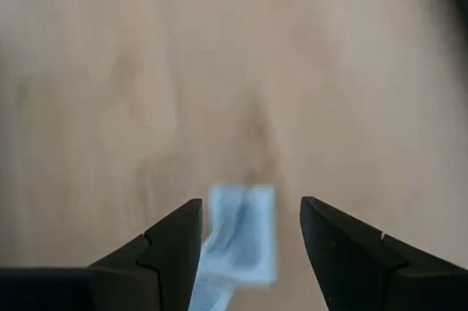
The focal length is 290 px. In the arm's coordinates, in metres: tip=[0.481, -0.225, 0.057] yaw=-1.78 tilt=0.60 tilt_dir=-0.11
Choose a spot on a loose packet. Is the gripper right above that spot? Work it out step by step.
Loose packet: at (240, 233)
Spot straight below the gripper: (246, 214)
Error right in the picture ≈ -0.004 m
Error up in the picture ≈ -0.010 m
Picture right, in the arm's axes = (cos(yaw), sin(yaw)) = (cos(-1.78), sin(-1.78)) = (-0.208, -0.978)
Picture up, in the arm's axes = (-sin(yaw), cos(yaw)) = (0.978, -0.208)
Move = error right × picture right + error up × picture up = -0.004 × (-0.208, -0.978) + (-0.010) × (0.978, -0.208) = (-0.009, 0.006) m
Goal = tip + move = (0.481, -0.225) + (-0.009, 0.006) = (0.472, -0.219) m
Distance to move = √((-0.009)² + 0.006²) = 0.011 m
Lined up (within 0.02 m)? 0.011 < 0.02, so yes
